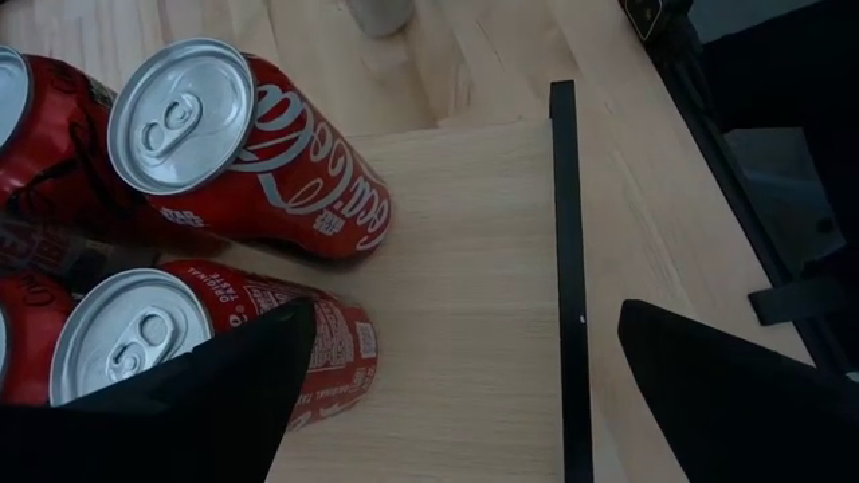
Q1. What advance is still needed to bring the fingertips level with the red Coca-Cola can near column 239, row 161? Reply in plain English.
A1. 32 millimeters ahead.

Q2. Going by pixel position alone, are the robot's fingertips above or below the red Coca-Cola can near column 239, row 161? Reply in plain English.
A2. The robot's fingertips appear below the red Coca-Cola can near column 239, row 161 in the picture.

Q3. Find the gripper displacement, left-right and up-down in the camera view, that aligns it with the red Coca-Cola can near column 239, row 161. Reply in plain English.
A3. The move is 67 millimeters left and 35 millimeters up.

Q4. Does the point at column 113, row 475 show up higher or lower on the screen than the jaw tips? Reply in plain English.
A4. In the picture, the point at column 113, row 475 appears lower than the jaw tips.

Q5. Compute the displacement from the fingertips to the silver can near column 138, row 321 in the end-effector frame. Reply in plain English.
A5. Head 91 millimeters left, 5 millimeters down and 8 millimeters forward.

